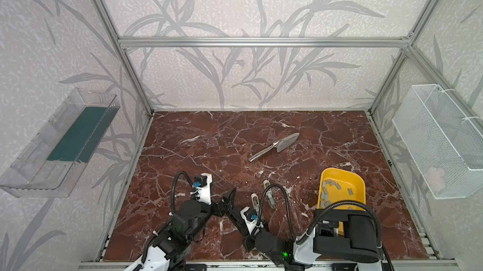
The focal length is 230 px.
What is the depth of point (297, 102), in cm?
125.4
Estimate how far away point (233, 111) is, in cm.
124.2
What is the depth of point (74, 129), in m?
0.732
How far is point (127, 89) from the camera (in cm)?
107.1
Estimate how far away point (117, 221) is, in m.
0.874
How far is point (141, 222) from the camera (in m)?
0.874
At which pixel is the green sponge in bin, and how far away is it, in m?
(79, 145), 0.626 m
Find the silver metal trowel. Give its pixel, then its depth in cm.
(280, 144), 108.1 cm
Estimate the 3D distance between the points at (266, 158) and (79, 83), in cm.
75.2
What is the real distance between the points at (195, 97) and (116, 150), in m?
0.445
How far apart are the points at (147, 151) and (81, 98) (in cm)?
37.0
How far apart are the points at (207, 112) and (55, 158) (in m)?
0.679
